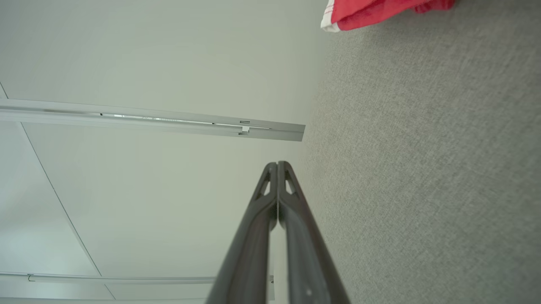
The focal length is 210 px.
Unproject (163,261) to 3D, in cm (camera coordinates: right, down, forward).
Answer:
(-59.5, 62.2, 115.5)

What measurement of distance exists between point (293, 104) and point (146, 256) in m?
1.10

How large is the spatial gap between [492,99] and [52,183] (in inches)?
49.46

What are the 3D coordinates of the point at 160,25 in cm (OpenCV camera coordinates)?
(-31.1, -35.8, 58.2)

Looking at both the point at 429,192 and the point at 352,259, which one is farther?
the point at 352,259

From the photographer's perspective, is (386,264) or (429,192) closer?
(429,192)

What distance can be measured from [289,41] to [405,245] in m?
0.62

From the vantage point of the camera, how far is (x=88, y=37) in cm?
58.0

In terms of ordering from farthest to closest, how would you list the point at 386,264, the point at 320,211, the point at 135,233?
the point at 135,233 > the point at 320,211 > the point at 386,264

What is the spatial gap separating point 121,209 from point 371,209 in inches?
42.53

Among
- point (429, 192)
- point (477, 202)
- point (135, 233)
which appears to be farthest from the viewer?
point (135, 233)

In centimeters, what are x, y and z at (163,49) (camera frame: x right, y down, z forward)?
(-31.8, -30.5, 61.5)

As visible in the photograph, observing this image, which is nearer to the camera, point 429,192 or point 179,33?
point 429,192

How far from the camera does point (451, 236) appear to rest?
125 mm

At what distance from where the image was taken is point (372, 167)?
7.81 inches

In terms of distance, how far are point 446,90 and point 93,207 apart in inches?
48.37

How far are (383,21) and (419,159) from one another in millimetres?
142

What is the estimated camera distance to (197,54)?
0.63 m

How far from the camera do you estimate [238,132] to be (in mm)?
777

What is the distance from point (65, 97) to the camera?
0.67m

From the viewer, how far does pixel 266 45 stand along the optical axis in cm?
62.7

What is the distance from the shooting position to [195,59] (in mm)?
636

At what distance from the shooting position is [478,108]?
11.4 cm
